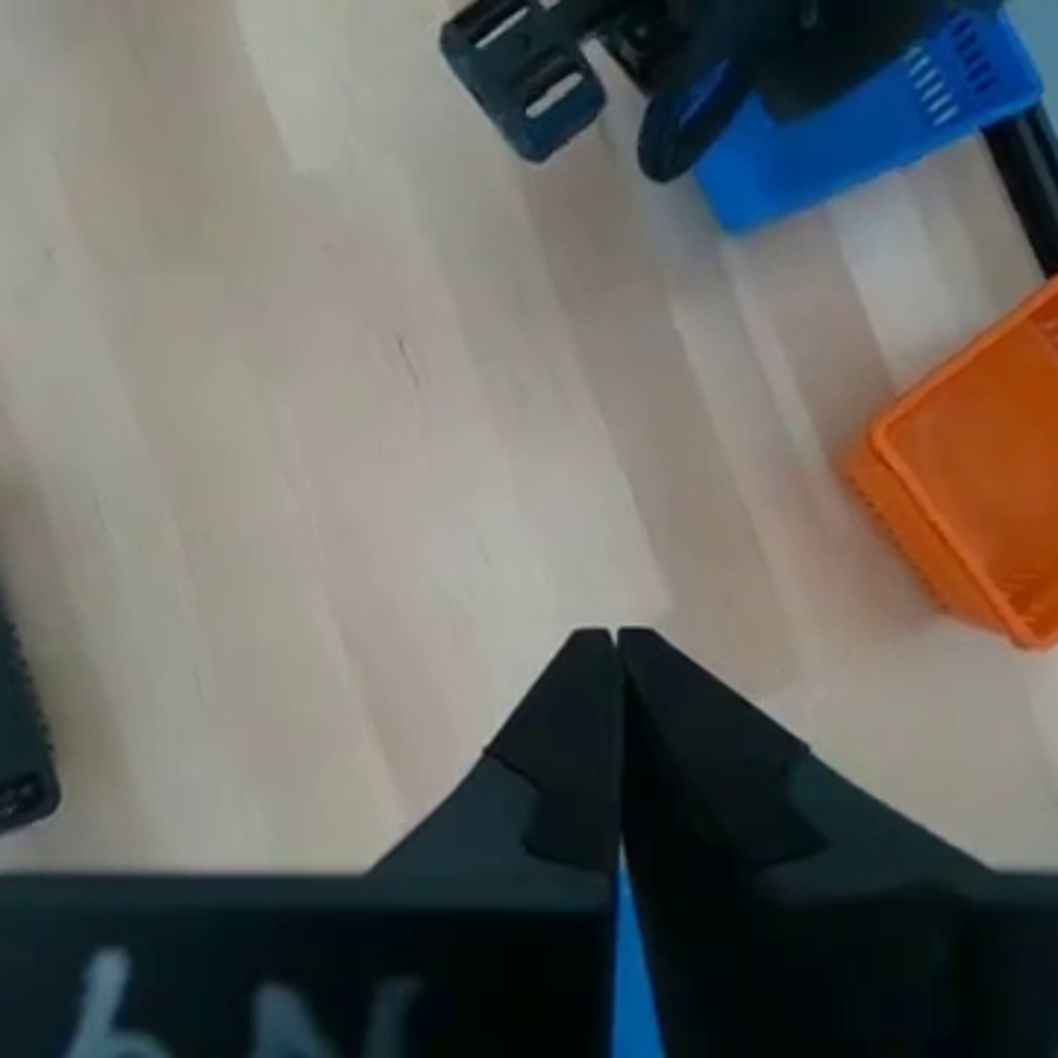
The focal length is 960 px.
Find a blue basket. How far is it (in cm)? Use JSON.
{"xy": [962, 83], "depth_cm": 45.6}
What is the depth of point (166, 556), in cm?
39.4
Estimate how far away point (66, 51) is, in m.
0.416
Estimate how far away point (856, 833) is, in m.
0.064
